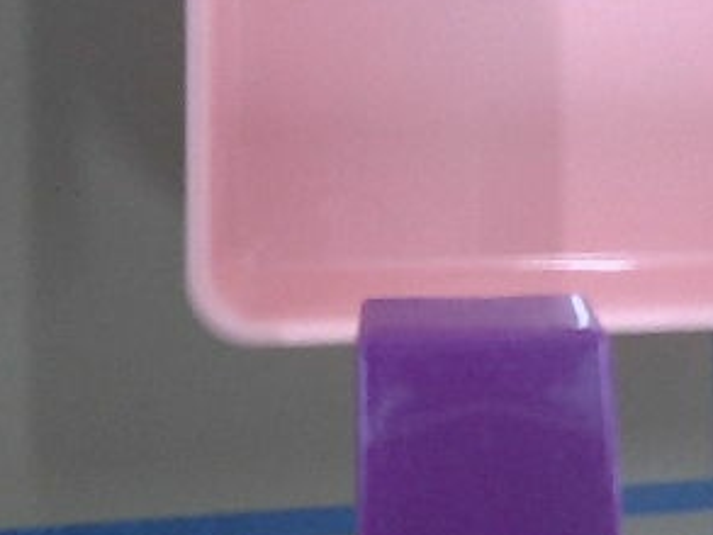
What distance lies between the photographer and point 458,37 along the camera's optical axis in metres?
0.338

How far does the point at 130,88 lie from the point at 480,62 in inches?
4.05

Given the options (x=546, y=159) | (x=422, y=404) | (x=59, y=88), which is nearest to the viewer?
(x=422, y=404)

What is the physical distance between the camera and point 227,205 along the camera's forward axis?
32.9 cm

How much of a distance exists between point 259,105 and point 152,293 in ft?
0.204

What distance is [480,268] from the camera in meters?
0.340

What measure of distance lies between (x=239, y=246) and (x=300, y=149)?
3.4 cm

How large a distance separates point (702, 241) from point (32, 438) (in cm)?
20.9

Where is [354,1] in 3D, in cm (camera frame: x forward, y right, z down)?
(33.3, -0.1, -7.8)

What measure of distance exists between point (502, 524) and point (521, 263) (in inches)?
8.96

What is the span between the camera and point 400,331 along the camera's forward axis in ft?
0.414

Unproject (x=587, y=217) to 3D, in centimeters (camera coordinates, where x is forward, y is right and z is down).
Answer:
(34.5, 7.1, -1.5)

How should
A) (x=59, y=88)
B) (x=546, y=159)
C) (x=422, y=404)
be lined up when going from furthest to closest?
(x=546, y=159) → (x=59, y=88) → (x=422, y=404)

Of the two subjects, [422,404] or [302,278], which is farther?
[302,278]

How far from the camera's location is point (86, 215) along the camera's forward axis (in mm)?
325

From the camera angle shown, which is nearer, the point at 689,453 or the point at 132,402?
the point at 132,402

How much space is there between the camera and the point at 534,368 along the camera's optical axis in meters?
0.123

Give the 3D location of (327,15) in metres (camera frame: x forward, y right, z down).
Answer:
(0.332, -0.008, -0.074)

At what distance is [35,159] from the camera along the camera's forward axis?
322 mm

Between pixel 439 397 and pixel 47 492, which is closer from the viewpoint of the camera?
pixel 439 397

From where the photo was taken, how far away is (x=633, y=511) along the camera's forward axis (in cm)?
35.1

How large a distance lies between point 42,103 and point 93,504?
115 mm

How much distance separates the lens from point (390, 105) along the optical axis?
0.336 m
